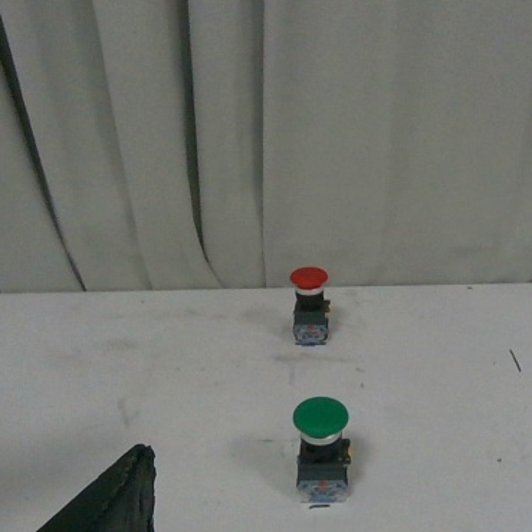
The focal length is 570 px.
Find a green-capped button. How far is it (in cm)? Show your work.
Pixel: (319, 416)
Endpoints: (294, 417), (347, 417)
Apparent size = 347 − 294 = 53 px
True size ≈ 3.6 cm
Distance = focal length × true size ÷ apparent size = 570 × 3.6 ÷ 53 = 38.7 cm
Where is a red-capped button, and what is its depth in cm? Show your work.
Pixel: (309, 276)
Endpoints: (291, 278), (327, 278)
Apparent size = 327 − 291 = 36 px
True size ≈ 3.6 cm
Distance = focal length × true size ÷ apparent size = 570 × 3.6 ÷ 36 = 57.0 cm
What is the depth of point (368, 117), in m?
0.579
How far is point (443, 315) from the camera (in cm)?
65.1
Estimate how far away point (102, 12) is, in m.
0.519
